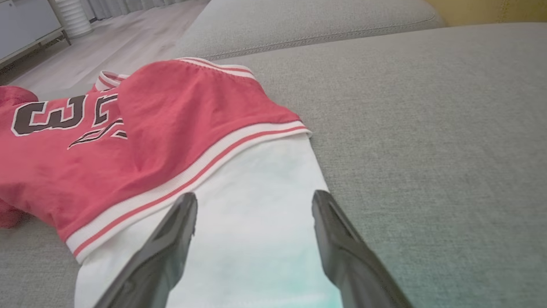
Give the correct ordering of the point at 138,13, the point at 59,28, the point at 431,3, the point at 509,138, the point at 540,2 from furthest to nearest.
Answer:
1. the point at 138,13
2. the point at 59,28
3. the point at 431,3
4. the point at 540,2
5. the point at 509,138

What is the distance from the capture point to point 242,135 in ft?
0.613

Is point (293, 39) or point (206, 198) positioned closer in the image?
point (206, 198)

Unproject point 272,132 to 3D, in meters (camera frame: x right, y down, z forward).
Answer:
(-0.001, -0.014, 0.192)

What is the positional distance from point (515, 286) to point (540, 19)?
1.720 ft

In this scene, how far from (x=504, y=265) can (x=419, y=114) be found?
11.3 cm

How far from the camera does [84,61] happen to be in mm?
2021

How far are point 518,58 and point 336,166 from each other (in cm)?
21.6

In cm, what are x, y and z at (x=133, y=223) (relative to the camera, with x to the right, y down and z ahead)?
(-7.9, 3.9, 15.2)

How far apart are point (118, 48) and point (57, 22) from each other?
90.3 centimetres

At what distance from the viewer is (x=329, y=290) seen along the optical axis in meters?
0.124

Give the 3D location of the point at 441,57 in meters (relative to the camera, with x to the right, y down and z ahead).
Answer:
(0.156, -0.089, 0.284)

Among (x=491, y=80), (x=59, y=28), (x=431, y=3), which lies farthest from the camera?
(x=59, y=28)

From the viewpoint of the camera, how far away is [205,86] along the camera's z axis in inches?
8.35

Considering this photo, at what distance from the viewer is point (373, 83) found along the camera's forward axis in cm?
25.5

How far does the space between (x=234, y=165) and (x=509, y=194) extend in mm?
148

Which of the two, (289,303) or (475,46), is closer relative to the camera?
(289,303)

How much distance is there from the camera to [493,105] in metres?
0.211

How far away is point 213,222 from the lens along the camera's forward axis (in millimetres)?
155

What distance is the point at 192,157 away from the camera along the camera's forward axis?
0.184 m

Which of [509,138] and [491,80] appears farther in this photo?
[491,80]

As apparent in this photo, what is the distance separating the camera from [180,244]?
8.2cm

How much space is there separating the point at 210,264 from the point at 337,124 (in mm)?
131
